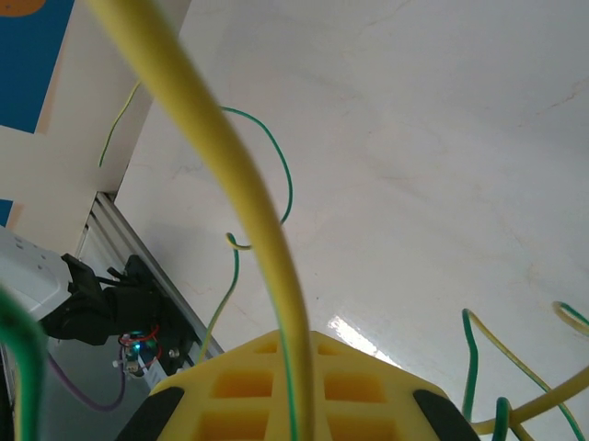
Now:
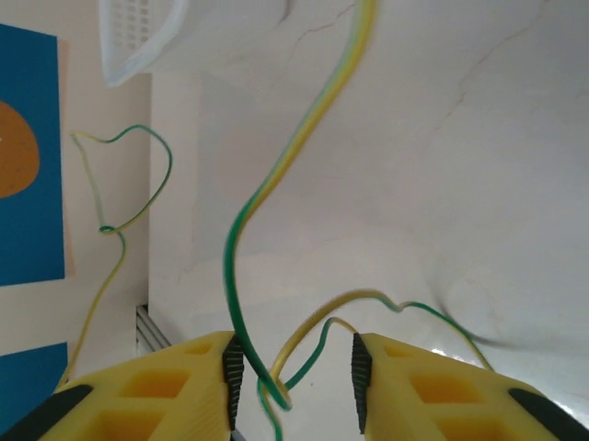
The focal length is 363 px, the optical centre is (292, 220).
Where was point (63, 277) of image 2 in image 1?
[32, 131]
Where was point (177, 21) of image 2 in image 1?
out of view
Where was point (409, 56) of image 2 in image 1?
[536, 49]
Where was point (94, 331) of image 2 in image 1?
[45, 200]
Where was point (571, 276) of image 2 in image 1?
out of view
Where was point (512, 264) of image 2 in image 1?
[563, 237]
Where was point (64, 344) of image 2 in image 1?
[10, 203]
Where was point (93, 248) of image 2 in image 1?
[75, 114]
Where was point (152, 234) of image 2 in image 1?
[148, 124]
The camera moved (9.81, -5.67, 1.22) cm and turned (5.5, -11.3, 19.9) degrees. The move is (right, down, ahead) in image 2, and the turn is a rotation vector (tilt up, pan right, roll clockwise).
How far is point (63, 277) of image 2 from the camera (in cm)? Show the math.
In image 1: (32, 131)
Lens distortion: small
Corrected for the turn = (32, 131) rotated by (-5.5, 11.3, -19.9) degrees = (121, 245)
Shift in x = 121 - 63 = 58 px
Pixels from centre = 121 - 292 = -171 px
Depth = (focal length * move right - pixels from centre * move ahead) / shift = (363 * 9.81 - (-171) * 1.22) / 58 = (3561.03 - (-208.62)) / 58 = 3769.65 / 58 = 65.0 cm
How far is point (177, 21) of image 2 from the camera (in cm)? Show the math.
In image 1: out of view, so can't triangulate
Depth: about 23.3 cm
